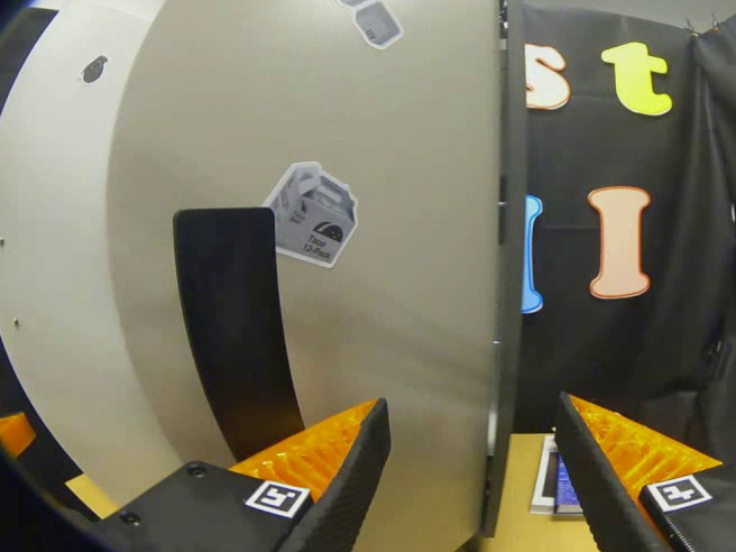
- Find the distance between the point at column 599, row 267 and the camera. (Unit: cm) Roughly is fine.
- It's 67 cm away.
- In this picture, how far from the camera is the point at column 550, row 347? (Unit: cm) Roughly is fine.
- The point at column 550, row 347 sits about 71 cm away.
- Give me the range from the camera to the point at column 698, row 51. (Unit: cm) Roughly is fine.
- Close to 47 cm.
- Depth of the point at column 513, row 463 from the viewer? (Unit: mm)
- It's about 604 mm away.
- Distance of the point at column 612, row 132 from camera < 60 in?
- yep
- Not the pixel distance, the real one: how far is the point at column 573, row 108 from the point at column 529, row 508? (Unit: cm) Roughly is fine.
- It comes to 99 cm.
